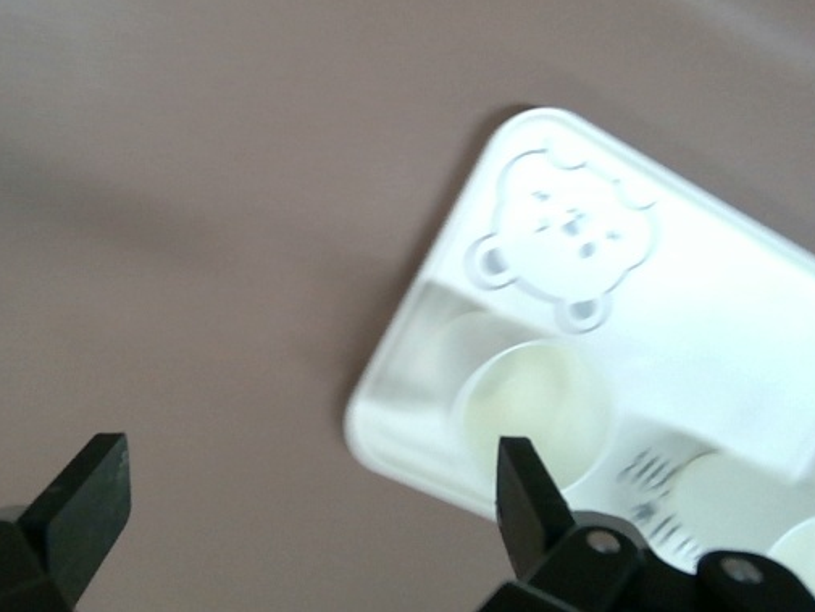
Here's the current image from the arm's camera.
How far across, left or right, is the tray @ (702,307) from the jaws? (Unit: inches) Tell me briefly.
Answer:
Around 8.6 in right.
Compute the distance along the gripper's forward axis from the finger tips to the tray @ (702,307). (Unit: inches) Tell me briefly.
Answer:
Estimated 8.2 in.
